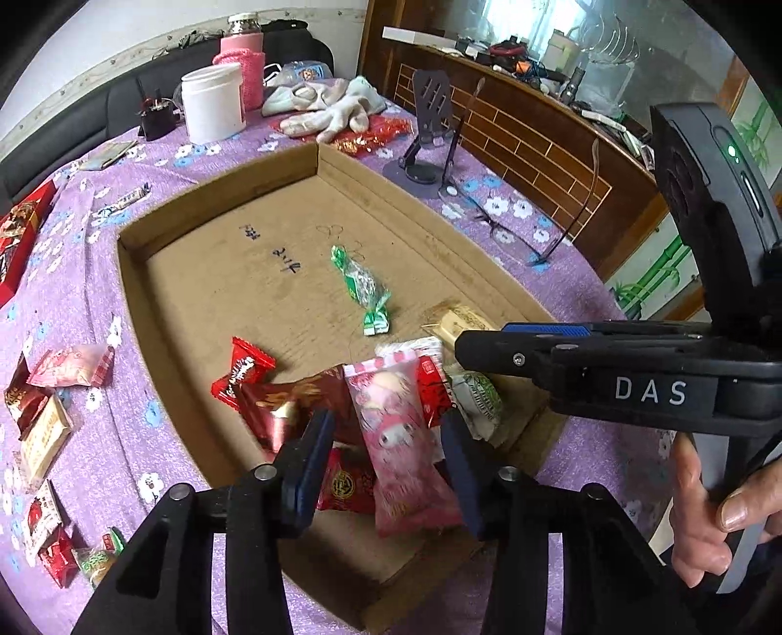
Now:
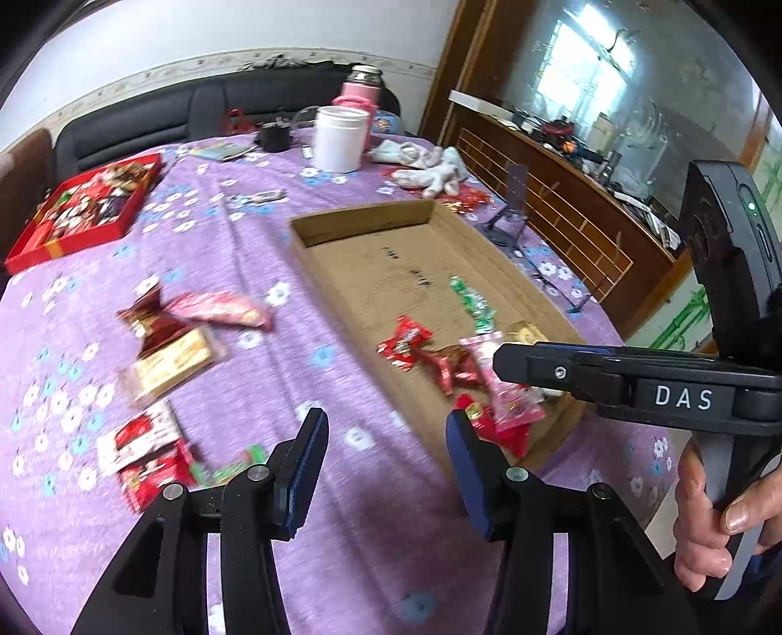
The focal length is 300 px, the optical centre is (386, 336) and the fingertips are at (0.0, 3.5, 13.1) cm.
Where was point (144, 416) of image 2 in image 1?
[36, 500]
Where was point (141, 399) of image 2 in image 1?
[32, 482]
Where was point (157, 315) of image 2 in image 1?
[24, 390]
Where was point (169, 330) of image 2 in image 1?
[34, 405]
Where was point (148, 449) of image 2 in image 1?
[46, 533]
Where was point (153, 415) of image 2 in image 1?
[40, 499]
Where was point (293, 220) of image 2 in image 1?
[127, 227]
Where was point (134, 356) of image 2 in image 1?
[18, 438]
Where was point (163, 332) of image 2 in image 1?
[30, 408]
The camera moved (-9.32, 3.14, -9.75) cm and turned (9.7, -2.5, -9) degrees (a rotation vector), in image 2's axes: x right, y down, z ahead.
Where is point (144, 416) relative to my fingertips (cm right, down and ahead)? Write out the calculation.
Match in image 1: (36, 500)
Lens distortion: too large to triangulate
Depth by eye ≈ 15.7 cm
Right of the camera ≈ -17.3 cm
Down from the camera ≈ 5.7 cm
From the fingertips = (right, down, depth) − fingertips = (-17.3, 5.7, 15.7) − (0.0, 3.5, 13.1) = (-17.3, 2.2, 2.6) cm
Between the fingers? no
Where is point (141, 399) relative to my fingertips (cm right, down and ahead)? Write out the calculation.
Match in image 1: (32, 482)
Lens distortion: too large to triangulate
Depth by eye ≈ 16.7 cm
Right of the camera ≈ -18.5 cm
Down from the camera ≈ 4.8 cm
From the fingertips = (right, down, depth) − fingertips = (-18.5, 4.8, 16.7) − (0.0, 3.5, 13.1) = (-18.5, 1.3, 3.6) cm
Between the fingers? no
